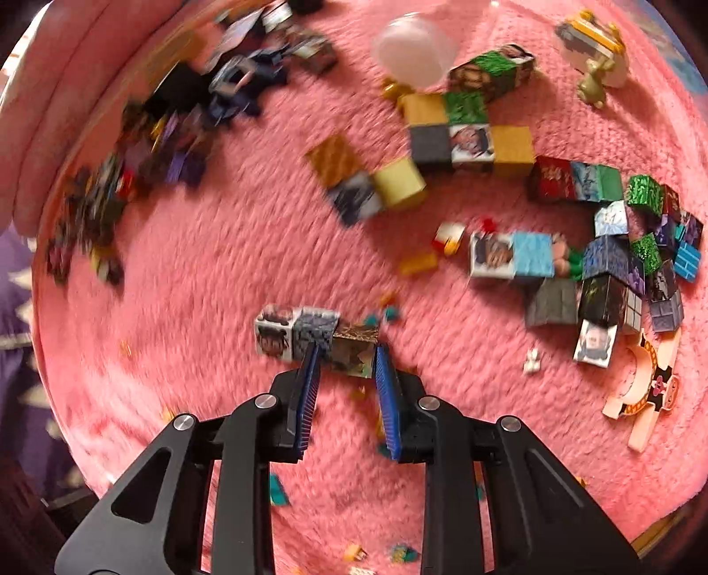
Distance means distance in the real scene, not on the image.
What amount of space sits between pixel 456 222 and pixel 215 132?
6.71 inches

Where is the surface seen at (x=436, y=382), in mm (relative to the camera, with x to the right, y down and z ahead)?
(42, 47, 123)

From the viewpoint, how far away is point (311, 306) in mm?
140

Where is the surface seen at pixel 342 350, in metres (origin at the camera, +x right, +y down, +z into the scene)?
(-0.003, 0.030, 0.124)

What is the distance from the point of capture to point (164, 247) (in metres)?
0.17

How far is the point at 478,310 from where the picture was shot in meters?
0.12

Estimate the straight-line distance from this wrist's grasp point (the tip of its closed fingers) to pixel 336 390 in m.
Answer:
0.02

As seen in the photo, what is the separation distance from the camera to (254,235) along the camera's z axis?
0.15m

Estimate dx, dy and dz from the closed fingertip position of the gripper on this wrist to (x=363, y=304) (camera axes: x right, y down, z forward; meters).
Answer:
(0.005, -0.028, 0.007)

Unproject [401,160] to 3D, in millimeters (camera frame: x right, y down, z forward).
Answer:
(24, -59, 118)

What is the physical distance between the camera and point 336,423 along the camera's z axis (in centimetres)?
13.5

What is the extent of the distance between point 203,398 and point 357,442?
10.6 centimetres

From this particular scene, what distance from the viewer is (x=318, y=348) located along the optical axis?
0.394 ft

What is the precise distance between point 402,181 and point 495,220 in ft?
0.17

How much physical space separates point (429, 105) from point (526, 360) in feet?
0.44

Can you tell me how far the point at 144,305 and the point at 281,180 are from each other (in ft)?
0.49

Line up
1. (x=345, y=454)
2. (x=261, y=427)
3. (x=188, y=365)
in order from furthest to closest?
(x=188, y=365)
(x=345, y=454)
(x=261, y=427)

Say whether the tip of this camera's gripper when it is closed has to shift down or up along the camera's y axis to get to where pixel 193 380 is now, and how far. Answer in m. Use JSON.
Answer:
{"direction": "down", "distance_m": 0.028}

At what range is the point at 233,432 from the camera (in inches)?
2.49

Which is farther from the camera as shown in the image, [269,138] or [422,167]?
[269,138]

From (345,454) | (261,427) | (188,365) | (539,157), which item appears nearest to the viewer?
(261,427)

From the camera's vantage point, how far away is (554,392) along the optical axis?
10.3 centimetres

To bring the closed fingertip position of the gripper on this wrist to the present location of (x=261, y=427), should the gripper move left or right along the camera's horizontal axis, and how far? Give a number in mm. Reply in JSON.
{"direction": "left", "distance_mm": 27}

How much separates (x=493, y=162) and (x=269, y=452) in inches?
5.51

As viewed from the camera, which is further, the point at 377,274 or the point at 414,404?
the point at 377,274

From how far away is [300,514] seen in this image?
133 millimetres

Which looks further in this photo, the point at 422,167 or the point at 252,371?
the point at 252,371
